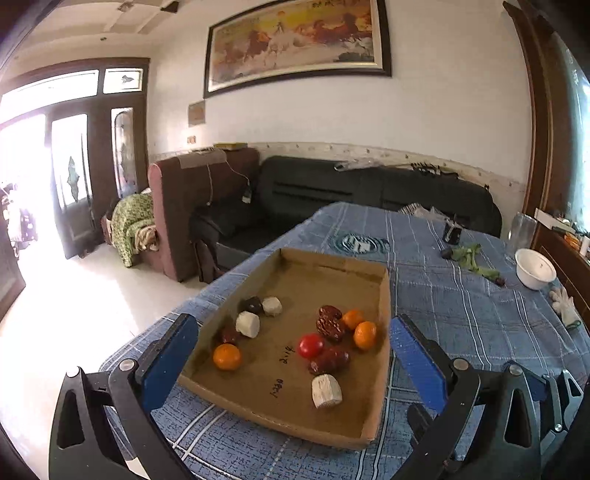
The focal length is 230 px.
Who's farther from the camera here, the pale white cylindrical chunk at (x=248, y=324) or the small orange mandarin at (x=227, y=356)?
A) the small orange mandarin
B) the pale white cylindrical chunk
B
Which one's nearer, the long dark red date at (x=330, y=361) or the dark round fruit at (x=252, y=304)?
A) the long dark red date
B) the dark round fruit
A
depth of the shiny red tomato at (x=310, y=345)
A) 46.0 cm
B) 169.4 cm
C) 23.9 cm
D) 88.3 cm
C
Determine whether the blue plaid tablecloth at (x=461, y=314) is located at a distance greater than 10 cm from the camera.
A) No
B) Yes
B
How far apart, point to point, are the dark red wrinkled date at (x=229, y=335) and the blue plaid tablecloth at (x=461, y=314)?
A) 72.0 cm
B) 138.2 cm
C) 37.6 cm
C
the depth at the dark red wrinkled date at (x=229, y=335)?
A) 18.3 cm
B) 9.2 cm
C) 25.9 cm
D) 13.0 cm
C
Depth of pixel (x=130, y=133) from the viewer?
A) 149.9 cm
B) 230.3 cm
B
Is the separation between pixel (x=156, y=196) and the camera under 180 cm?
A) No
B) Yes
B
